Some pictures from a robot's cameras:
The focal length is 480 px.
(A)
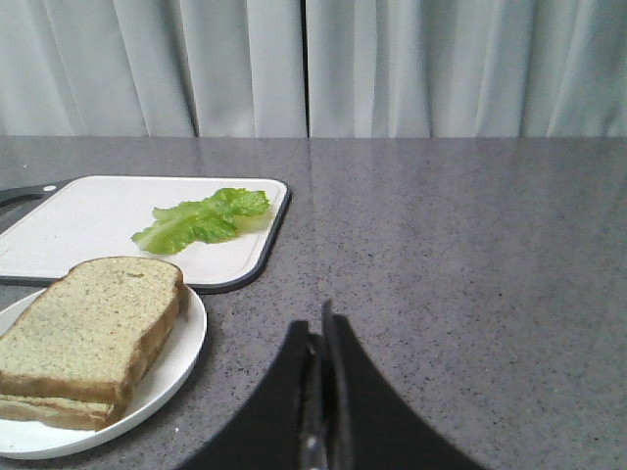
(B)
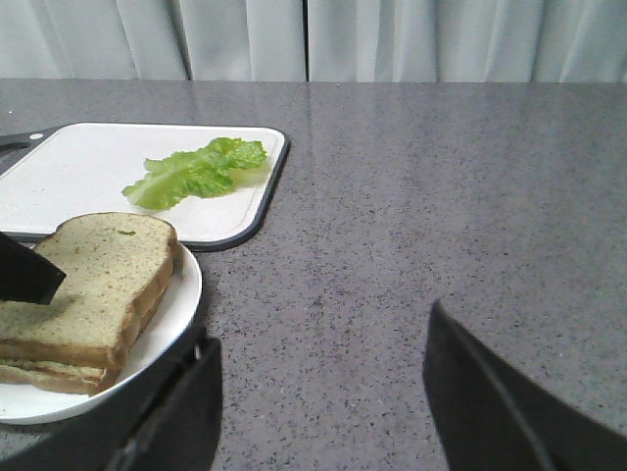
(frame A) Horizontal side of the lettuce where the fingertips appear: right
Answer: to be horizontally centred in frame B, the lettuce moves right.
